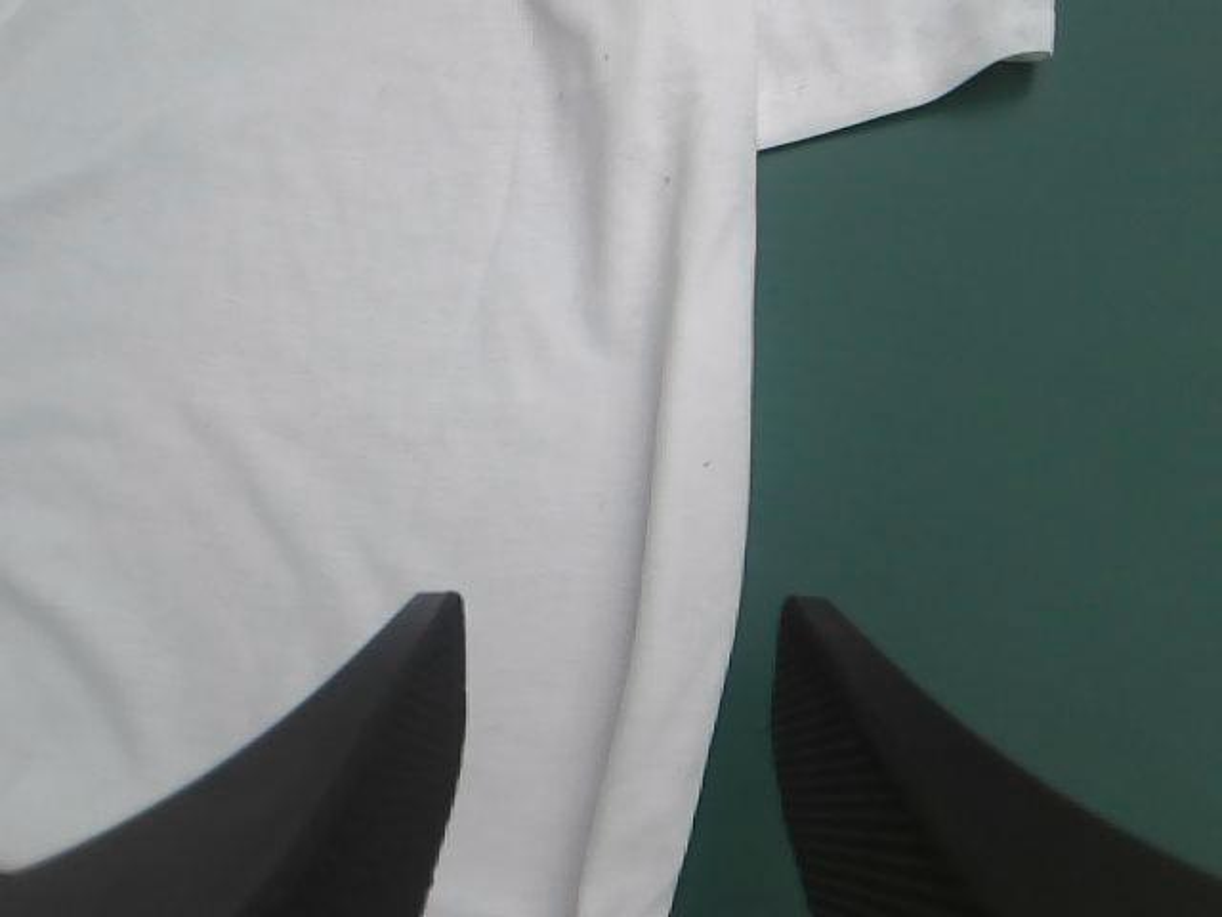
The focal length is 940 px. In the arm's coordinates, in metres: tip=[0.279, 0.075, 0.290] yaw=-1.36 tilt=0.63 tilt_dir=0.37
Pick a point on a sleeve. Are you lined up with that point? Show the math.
Sleeve: pixel (842, 62)
Spot straight below the gripper: (677, 663)
Error right in the image ~ 0.064 m
Error up in the image ~ 0.230 m
Image right, in the arm's axes = (cos(yaw), sin(yaw)) = (cos(-1.36), sin(-1.36)) = (0.209, -0.978)
Image up, in the arm's axes = (-sin(yaw), cos(yaw)) = (0.978, 0.209)
Move = error right * image right + error up * image up = 0.064 * (0.209, -0.978) + 0.230 * (0.978, 0.209) = (0.238, -0.015) m
New position = tip + move = (0.279, 0.075) + (0.238, -0.015) = (0.517, 0.060) m
Distance to move = sqrt(0.238**2 + (-0.015)**2) = 0.238 m
Lined up (within 0.02 m)? 0.238 >= 0.02, so no
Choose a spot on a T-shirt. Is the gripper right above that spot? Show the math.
T-shirt: pixel (375, 281)
Spot straight below the gripper: (677, 663)
Error right in the image ~ -0.115 m
Error up in the image ~ 0.140 m
Image right, in the arm's axes = (cos(yaw), sin(yaw)) = (cos(-1.36), sin(-1.36)) = (0.209, -0.978)
Image up, in the arm's axes = (-sin(yaw), cos(yaw)) = (0.978, 0.209)
Move = error right * image right + error up * image up = -0.115 * (0.209, -0.978) + 0.140 * (0.978, 0.209) = (0.113, 0.142) m
New position = tip + move = (0.279, 0.075) + (0.113, 0.142) = (0.392, 0.217) m
Distance to move = sqrt(0.113**2 + 0.142**2) = 0.181 m
Lined up (within 0.02 m)? 0.181 >= 0.02, so no
